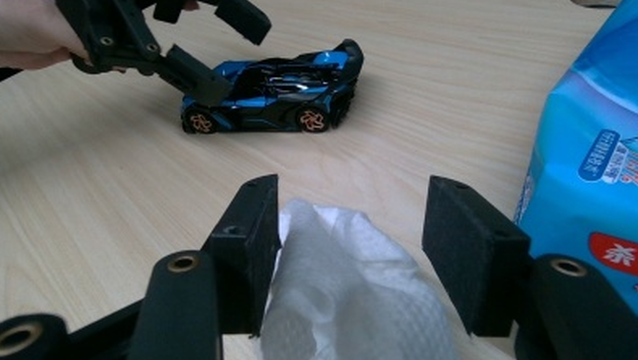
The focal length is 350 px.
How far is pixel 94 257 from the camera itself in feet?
0.687

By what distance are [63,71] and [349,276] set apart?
0.488 m

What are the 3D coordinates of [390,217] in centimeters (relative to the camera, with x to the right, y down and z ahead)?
(3.8, 2.0, 18.6)

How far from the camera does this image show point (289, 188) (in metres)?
0.215

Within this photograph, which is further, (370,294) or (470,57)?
(470,57)

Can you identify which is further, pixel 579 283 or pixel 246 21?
pixel 246 21

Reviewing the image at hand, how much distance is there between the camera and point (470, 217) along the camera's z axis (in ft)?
0.259

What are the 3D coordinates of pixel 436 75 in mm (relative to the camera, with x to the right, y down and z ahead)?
(88, -79, 262)

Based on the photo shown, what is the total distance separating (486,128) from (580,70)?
0.063 m

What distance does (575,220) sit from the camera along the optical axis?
0.353ft

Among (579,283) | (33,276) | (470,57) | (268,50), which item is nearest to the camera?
(579,283)

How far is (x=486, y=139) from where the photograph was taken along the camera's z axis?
0.681ft

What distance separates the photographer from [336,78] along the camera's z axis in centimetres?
24.0

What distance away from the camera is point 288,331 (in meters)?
0.091

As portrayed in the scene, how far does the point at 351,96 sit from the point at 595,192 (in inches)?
6.73

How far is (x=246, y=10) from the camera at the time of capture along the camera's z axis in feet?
0.853

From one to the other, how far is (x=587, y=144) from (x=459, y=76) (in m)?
0.149

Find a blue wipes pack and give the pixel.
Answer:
(606, 176)

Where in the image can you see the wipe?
[339, 305]

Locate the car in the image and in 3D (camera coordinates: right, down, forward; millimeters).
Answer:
(273, 87), at (-32, -65, 245)
